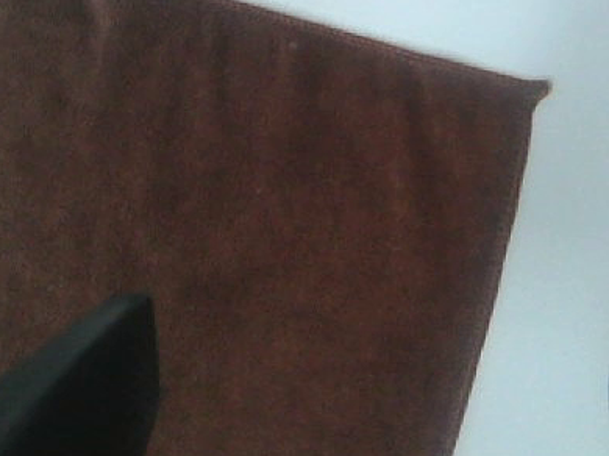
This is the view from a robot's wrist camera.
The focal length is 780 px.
> Current distance from fingertips to the towel at (195, 238) (centimetres)?
18.9 cm.
